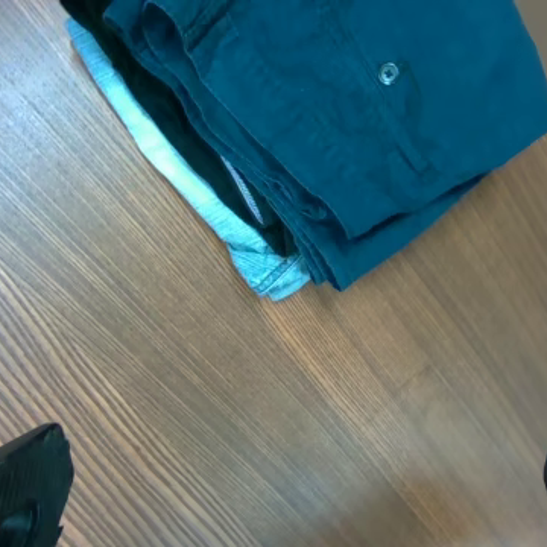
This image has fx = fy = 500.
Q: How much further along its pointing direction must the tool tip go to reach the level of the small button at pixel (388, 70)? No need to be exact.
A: Approximately 32 cm
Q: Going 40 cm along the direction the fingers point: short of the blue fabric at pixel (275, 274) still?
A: Nope
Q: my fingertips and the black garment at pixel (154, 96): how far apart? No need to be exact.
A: Approximately 31 cm
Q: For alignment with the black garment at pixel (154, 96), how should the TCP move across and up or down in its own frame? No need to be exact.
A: 11 cm left, 3 cm up
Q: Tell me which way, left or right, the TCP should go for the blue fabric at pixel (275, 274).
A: Left
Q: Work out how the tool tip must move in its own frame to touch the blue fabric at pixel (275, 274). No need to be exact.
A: 3 cm left, 9 cm down, 26 cm forward
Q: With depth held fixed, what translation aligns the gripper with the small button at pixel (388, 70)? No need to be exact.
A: 6 cm right, 5 cm up
